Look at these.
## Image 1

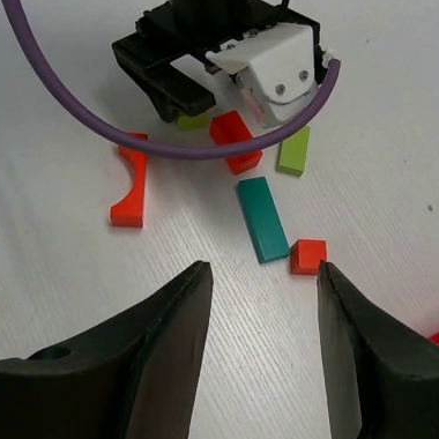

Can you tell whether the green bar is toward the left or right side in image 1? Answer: Right.
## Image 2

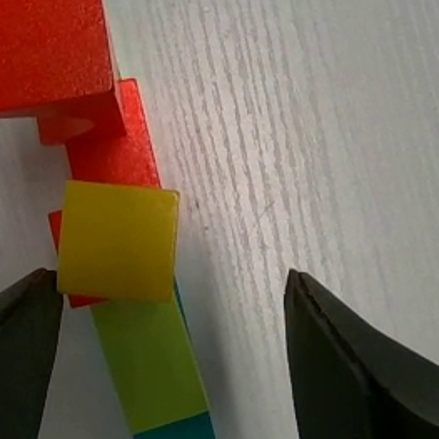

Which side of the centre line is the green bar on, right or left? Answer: Left.
